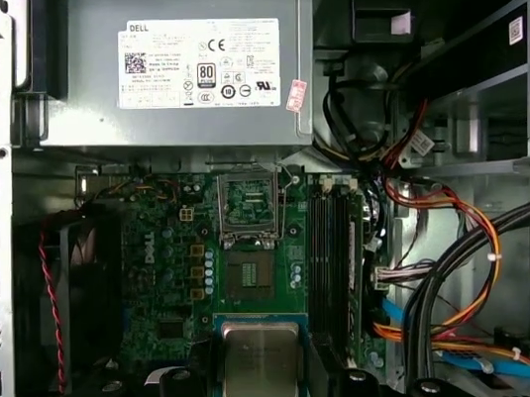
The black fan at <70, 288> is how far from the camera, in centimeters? 19.1 centimeters or so.
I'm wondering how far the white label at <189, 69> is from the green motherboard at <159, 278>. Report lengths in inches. Looks like 7.8 inches.
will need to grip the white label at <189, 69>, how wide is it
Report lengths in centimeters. Looks like 4.2 centimeters.
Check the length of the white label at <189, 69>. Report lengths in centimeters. 7.7 centimeters end to end.
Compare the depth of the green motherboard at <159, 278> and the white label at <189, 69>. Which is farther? The more distant is the green motherboard.
